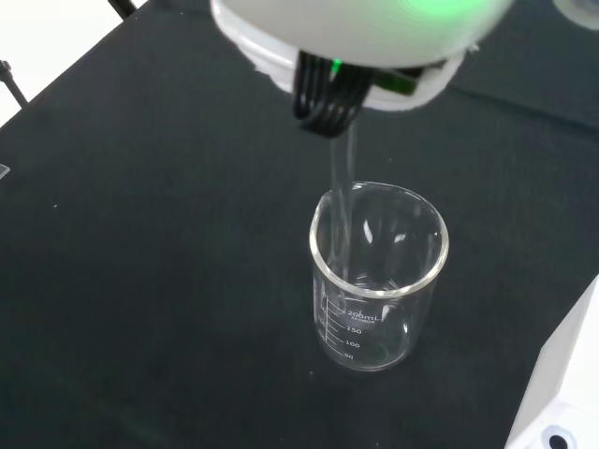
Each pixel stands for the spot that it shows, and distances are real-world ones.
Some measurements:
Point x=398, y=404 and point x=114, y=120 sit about 31.8 centimetres from each other.
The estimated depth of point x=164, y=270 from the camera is 38.5 centimetres.
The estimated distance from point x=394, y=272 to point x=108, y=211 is 21.3 centimetres.
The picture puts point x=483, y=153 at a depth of 44.1 centimetres.
